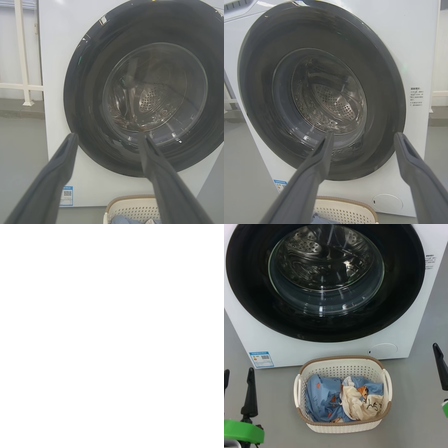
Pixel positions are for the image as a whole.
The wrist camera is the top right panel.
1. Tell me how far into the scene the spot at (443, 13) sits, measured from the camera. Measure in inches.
39.2 in
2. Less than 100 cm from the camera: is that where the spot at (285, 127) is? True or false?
true
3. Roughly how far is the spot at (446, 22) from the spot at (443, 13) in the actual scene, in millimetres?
60 mm
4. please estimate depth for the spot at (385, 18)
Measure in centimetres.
31.5 cm
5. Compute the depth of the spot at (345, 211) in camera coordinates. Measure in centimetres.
50.4 cm
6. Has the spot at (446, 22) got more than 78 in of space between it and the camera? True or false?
false
